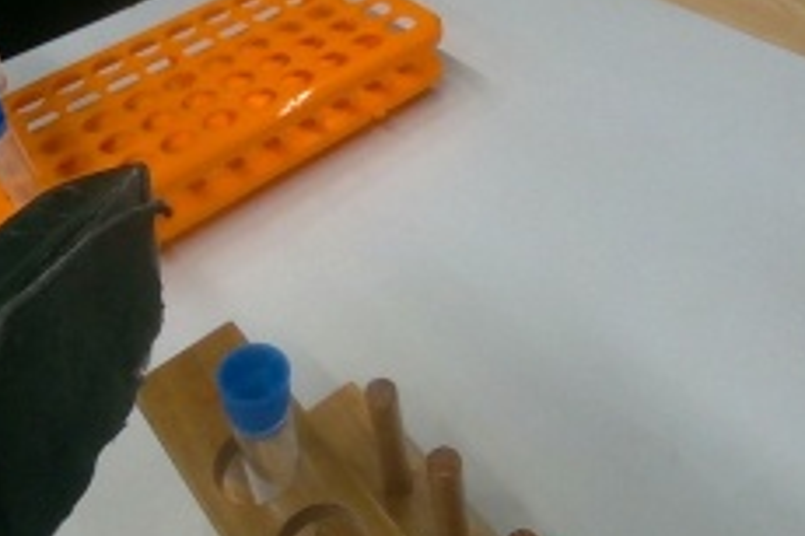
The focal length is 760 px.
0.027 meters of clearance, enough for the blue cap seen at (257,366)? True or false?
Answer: True
